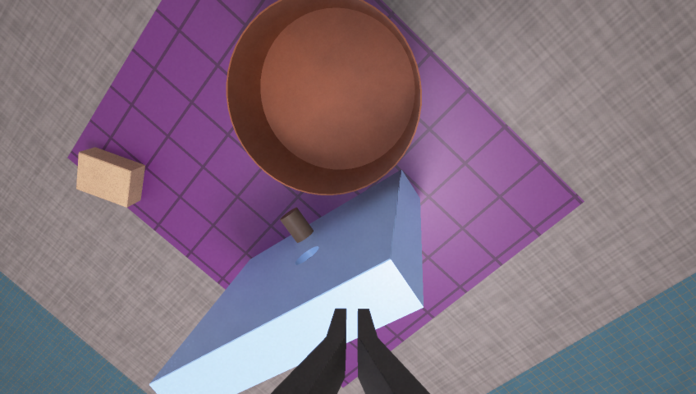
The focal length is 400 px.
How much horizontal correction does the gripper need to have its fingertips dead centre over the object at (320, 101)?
8.7 cm

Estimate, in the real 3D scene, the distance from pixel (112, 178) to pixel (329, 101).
21.8 cm

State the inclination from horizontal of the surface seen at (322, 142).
0°

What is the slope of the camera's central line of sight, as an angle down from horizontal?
69°

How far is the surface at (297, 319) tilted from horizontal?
0°

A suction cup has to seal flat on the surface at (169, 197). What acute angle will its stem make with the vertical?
0°

